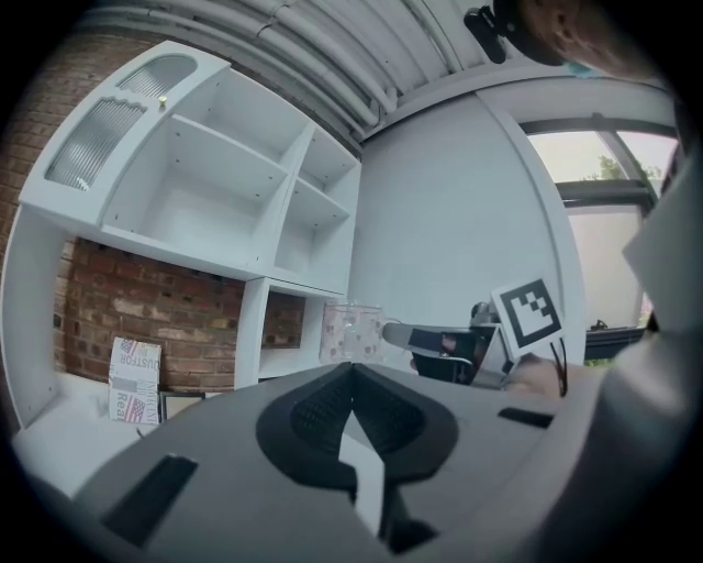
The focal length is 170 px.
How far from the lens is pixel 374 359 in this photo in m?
0.206

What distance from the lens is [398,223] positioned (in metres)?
0.937

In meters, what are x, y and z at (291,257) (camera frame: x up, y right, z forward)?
(0.105, -0.271, 0.712)

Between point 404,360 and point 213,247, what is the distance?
3.107 ft

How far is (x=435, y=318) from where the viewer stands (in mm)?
702

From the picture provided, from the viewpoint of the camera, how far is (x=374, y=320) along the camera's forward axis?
0.212 meters

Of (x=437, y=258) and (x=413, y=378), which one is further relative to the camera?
(x=437, y=258)

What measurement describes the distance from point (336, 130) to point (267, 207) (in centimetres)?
118.5

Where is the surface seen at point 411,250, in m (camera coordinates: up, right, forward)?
(0.167, 0.316, 0.850)

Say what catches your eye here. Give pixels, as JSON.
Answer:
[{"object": "window", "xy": [615, 276]}]

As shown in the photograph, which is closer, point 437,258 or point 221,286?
point 221,286

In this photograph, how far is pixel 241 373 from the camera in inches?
16.78

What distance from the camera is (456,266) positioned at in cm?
68.8

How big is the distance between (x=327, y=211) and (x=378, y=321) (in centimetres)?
56.4

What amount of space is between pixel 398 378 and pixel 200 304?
28.21 inches

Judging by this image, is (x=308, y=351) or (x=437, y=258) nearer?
(x=308, y=351)

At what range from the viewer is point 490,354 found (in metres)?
0.114

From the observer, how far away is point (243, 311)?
49.9 cm
